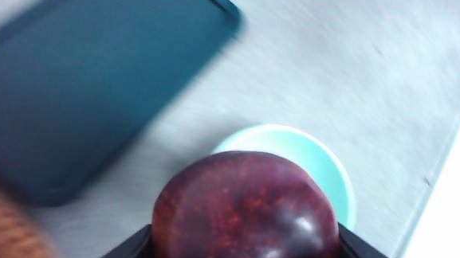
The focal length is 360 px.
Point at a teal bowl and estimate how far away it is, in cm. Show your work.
Location: (337, 173)
Endpoints: (238, 131), (353, 194)
Apparent span = √((353 - 238)² + (194 - 131)²) = 131 px
True span ≈ 10.6 cm
Depth = focal length × true span / apparent span = 360 × 10.6 / 131 = 29.1 cm
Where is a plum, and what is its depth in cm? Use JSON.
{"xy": [245, 245], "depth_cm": 9.8}
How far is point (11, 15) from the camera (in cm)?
32.8
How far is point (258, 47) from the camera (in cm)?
38.6
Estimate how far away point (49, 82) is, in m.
0.316
